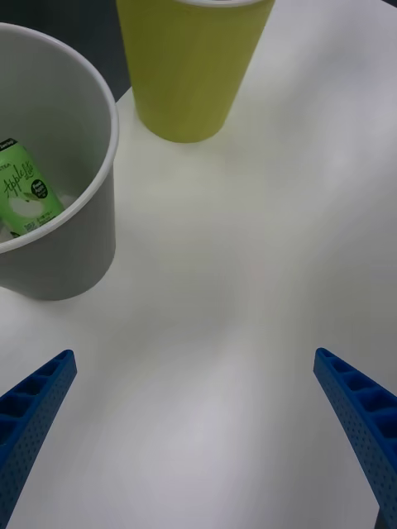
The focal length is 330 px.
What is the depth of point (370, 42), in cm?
67.6
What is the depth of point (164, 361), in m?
0.414
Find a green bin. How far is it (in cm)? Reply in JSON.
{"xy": [194, 67], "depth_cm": 38.5}
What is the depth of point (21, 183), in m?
0.319
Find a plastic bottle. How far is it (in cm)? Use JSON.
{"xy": [25, 194], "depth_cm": 32.4}
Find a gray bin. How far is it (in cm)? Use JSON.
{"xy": [58, 240], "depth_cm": 24.2}
